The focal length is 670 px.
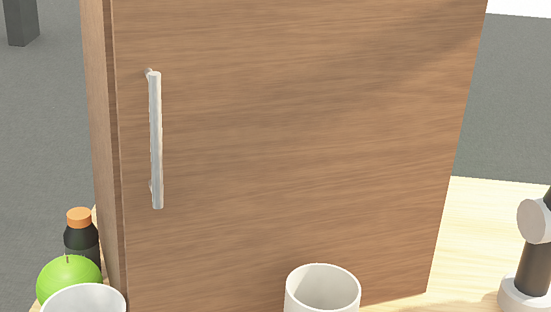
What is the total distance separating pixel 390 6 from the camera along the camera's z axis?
0.673 m

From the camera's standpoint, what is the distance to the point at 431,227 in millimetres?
844

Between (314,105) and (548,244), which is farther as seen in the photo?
(548,244)

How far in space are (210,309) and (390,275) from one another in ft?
0.788

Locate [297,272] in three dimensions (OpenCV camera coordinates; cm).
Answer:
(2.5, 13.1, 74.9)

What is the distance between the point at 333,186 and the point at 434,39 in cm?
19.5

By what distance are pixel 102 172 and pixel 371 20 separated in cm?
35.9

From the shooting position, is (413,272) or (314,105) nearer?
(314,105)

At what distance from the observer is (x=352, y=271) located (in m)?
0.832

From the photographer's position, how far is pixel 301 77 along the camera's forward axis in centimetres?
67.5

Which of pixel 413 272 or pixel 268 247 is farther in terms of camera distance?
pixel 413 272

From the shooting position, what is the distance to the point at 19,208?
2.393 m

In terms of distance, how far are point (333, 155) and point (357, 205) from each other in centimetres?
8.2

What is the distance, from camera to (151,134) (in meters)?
0.610

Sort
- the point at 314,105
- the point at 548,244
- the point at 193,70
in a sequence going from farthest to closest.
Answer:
the point at 548,244
the point at 314,105
the point at 193,70

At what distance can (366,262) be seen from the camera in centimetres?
83.3

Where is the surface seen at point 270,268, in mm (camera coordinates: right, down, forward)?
(-6, 133, 782)

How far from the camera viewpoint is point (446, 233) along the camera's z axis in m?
1.035

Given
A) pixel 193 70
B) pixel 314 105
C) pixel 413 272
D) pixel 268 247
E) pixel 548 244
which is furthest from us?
pixel 413 272

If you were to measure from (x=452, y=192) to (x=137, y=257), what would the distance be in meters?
0.632

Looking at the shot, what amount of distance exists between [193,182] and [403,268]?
1.073 feet

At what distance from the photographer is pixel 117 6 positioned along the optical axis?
22.73 inches

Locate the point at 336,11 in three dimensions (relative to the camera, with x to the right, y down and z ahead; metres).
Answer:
(0.060, -0.142, 0.654)
